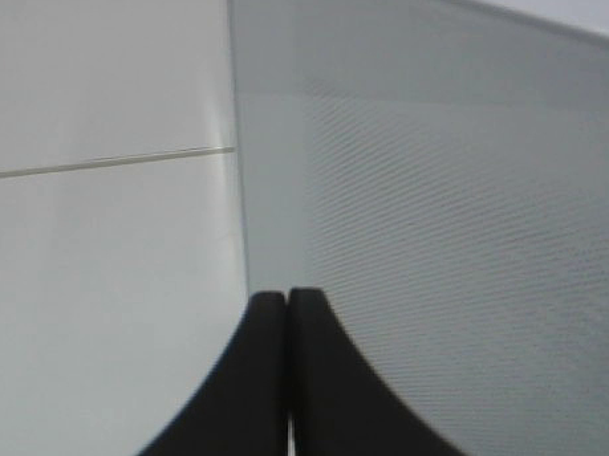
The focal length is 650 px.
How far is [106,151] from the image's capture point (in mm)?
592

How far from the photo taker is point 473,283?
21.2 centimetres

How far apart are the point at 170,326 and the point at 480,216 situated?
0.283m

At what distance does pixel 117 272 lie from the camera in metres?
0.472

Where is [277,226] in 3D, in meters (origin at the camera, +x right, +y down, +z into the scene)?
(-0.011, -0.001, 0.275)

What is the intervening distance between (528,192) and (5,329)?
0.371 metres

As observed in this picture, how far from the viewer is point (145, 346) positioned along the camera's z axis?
1.377 ft

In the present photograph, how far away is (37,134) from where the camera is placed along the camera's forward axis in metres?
0.619

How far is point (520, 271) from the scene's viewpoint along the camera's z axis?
19.5 cm

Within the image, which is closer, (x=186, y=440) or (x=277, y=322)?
(x=186, y=440)

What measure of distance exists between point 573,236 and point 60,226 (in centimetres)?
42.9

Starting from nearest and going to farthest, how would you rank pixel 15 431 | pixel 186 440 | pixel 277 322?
pixel 186 440 < pixel 277 322 < pixel 15 431

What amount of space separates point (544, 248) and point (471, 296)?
0.037 metres

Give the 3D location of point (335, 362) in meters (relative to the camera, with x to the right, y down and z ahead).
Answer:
(0.004, 0.019, 0.093)

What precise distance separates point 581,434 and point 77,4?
84.8cm

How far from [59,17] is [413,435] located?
87.7 cm

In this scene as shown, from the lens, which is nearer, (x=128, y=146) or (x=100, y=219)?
(x=100, y=219)

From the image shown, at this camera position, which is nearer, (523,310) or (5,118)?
(523,310)

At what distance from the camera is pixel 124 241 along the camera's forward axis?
0.497 m

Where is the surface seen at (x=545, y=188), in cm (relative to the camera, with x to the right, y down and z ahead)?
(6.3, -1.0, 17.3)

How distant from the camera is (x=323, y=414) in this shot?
0.266ft

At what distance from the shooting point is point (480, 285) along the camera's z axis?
0.688 feet

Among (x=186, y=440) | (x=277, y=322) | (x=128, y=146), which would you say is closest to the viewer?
(x=186, y=440)
